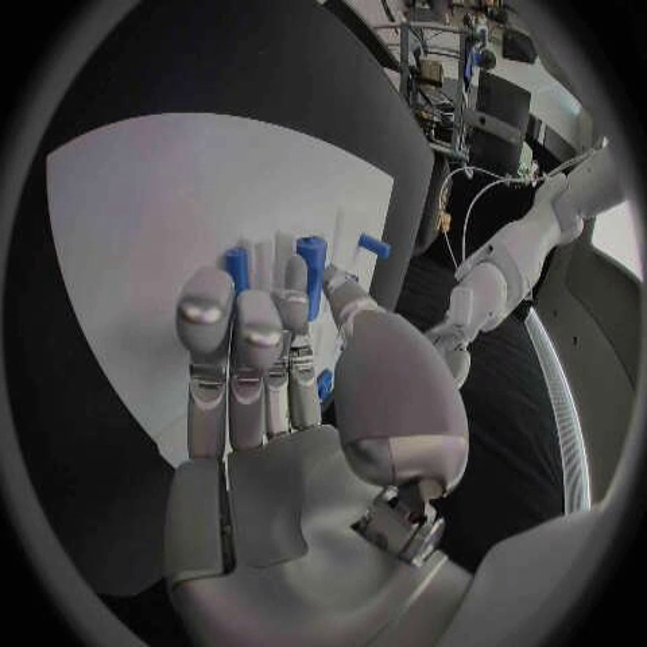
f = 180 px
Report the depth difference of the spot at (x=289, y=170) with respect to the spot at (x=227, y=157). [centimetres] Leave out the unit. 3.7
How far back from the lens is the blue peg located at (x=313, y=260) (centimetres)? Leave out the unit. 14.2
Please report how much more distance separates the camera from the spot at (x=473, y=398) than from the spot at (x=391, y=272). [centimetres] Leave out the unit. 40.9
